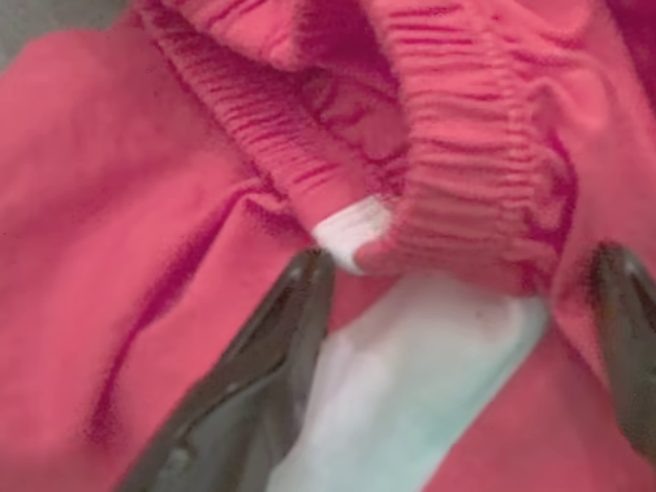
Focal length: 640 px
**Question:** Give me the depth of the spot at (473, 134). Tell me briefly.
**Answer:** 9.1 centimeters or so.

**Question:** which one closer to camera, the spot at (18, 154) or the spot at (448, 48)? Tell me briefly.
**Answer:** Should be the spot at (448, 48).

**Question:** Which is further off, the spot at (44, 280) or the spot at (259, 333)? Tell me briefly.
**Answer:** the spot at (44, 280)

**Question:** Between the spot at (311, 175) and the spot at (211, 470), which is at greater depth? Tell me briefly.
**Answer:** It's the spot at (311, 175).

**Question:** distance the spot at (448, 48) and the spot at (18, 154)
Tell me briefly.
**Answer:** The distance is about 7.7 centimeters.

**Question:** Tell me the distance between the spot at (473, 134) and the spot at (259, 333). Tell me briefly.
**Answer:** Straight line: 4.2 centimeters.

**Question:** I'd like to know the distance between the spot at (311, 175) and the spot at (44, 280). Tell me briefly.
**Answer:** Looks like 4.9 centimeters.

